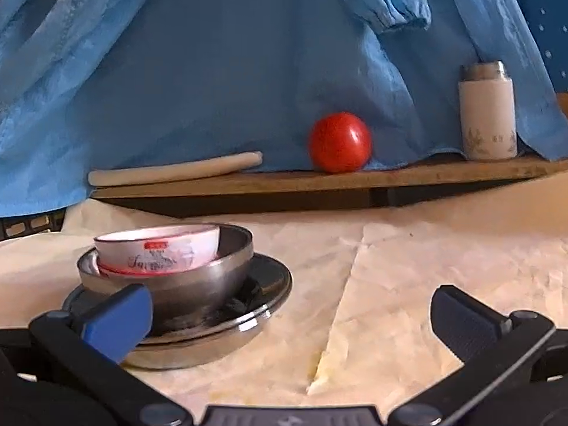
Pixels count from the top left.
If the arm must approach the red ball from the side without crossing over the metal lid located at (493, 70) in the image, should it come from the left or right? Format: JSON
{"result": "left"}
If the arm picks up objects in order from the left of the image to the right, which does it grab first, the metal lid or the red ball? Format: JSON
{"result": "the red ball"}
